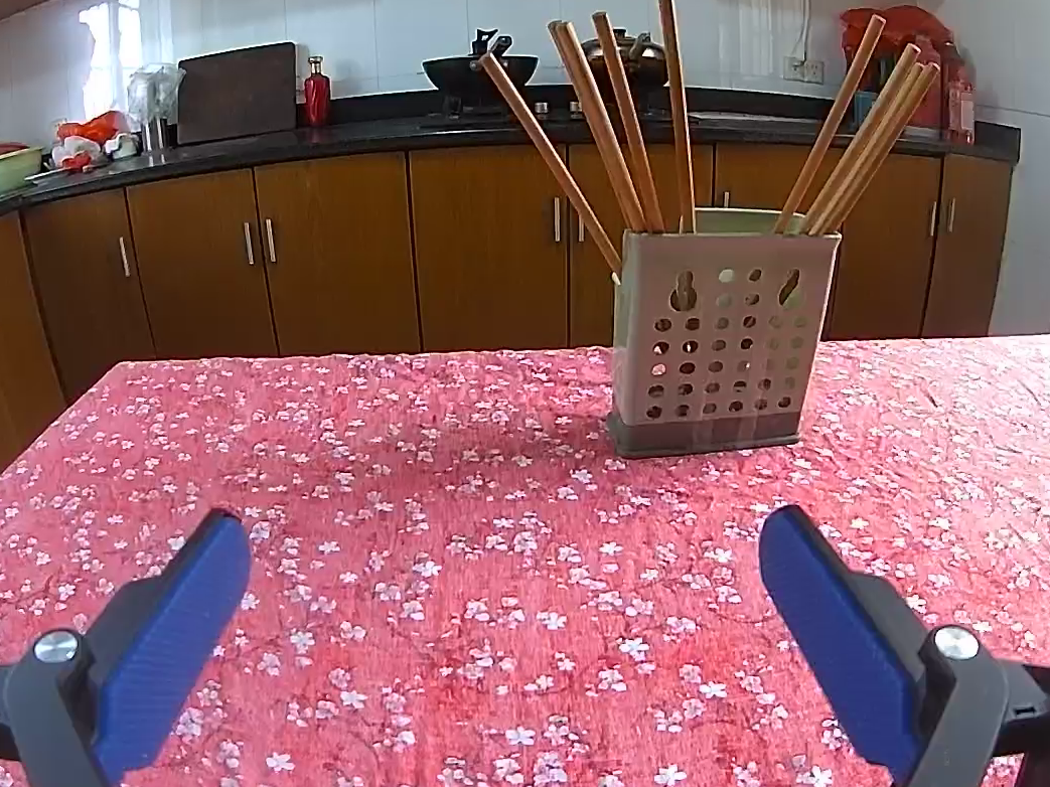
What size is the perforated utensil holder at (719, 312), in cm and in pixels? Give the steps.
True size ≈ 15.2 cm
Edge pixels: (717, 450), (730, 209)
Size in the image = √((730 − 717)² + (450 − 209)²) = 241 px
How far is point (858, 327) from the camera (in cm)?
163.7
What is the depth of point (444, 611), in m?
0.259
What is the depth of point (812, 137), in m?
1.407
